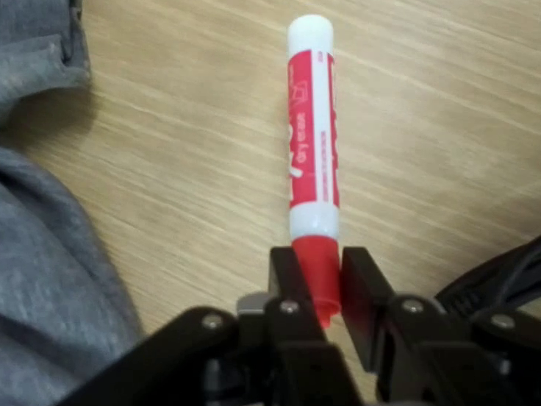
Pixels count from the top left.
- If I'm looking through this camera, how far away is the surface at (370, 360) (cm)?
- 13.9 centimeters
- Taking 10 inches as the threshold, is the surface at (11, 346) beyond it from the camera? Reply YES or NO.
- NO
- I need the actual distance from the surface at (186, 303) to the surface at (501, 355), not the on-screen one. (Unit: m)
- 0.134 meters
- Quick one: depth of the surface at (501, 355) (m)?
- 0.118 meters
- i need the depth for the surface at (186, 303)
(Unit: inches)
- 8.7 inches
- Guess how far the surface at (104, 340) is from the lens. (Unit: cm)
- 18.6 centimeters
